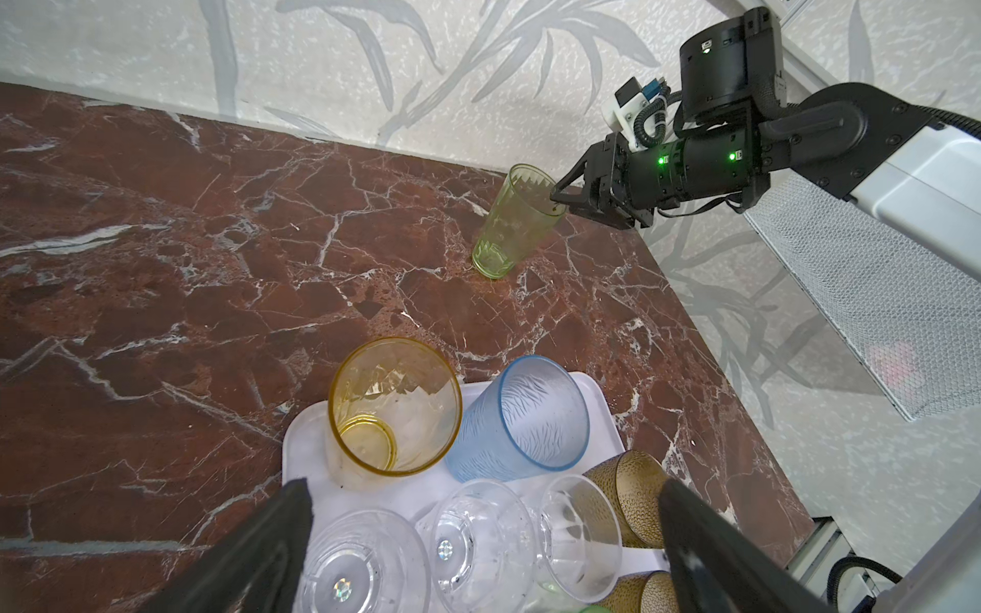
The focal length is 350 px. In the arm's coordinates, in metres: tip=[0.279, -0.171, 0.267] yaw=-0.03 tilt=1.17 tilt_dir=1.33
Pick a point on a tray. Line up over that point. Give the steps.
Tray: pixel (410, 496)
Where the gripper would land: (345, 560)
Offset right in the image ≈ 0.048 m
Offset up in the image ≈ 0.046 m
Image right, in the arm's axes = (cos(yaw), sin(yaw)) = (cos(-0.03), sin(-0.03)) = (1.000, -0.030)
Image up, in the arm's axes = (-sin(yaw), cos(yaw)) = (0.030, 1.000)
Move = offset right · image right + offset up · image up = 0.048 · (1.000, -0.030) + 0.046 · (0.030, 1.000) = (0.049, 0.045) m
New position = tip + move = (0.279, -0.171) + (0.049, 0.045) = (0.328, -0.126) m
Distance to move = √(0.049² + 0.045²) = 0.067 m
Already lined up (within 0.02 m)? 0.067 ≥ 0.02, so no
